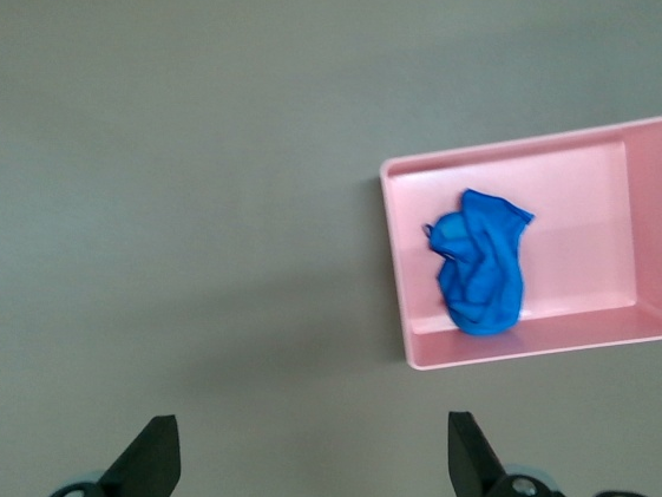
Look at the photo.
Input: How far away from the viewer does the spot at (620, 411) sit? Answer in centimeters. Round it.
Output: around 60 centimetres
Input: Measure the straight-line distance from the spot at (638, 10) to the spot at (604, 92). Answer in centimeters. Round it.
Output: around 10 centimetres
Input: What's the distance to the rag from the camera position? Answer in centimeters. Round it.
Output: around 57 centimetres
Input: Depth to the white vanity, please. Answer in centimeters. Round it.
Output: not in this picture
